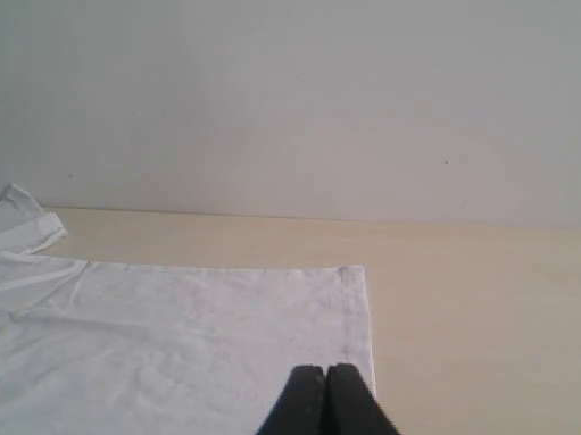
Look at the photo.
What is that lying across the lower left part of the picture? A white cloth
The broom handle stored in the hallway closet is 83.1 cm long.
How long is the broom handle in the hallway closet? 83.1 cm
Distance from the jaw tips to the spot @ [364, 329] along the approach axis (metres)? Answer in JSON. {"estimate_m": 0.333}
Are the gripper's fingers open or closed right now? Closed, or very nearly so
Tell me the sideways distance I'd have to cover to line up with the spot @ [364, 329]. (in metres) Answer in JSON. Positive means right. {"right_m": 0.042}
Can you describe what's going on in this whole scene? A white cloth is spread over the left part of a light wood-toned tabletop, with some wrinkles and folds toward the left edge. A plain pale wall stands behind the table, and the dark tips of a gripper poke in at the bottom. The right side of the table is bare.
